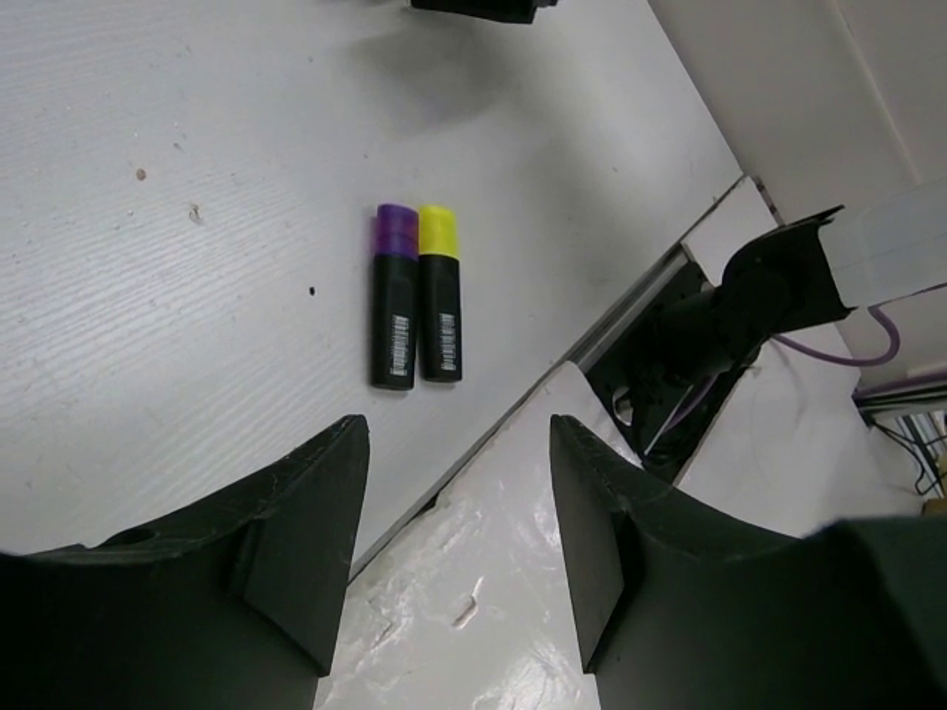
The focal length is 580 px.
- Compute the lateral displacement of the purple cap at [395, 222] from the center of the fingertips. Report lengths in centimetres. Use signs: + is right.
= -3.9
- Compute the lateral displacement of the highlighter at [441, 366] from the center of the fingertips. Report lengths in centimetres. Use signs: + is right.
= -1.4
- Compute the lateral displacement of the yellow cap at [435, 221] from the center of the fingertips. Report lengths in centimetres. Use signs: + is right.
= -1.8
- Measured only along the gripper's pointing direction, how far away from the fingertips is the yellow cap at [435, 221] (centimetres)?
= 19.8
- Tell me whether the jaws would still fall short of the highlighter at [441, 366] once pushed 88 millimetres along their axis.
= Yes
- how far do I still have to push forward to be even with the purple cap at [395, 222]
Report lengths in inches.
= 7.3
